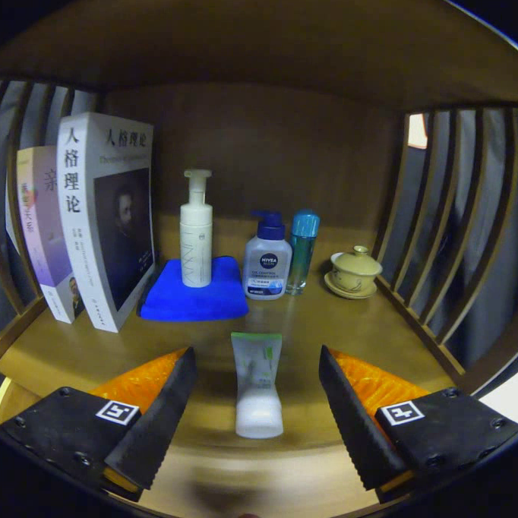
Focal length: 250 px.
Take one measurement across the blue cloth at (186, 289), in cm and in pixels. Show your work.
Actual span: about 12.5 cm
Edges: (149, 292), (242, 287)
Apparent span = sqrt((242 - 149)^2 + (292 - 287)^2) = 93 px
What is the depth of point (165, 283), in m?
0.32
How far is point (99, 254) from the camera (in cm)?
21.1
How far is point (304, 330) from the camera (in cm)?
29.5
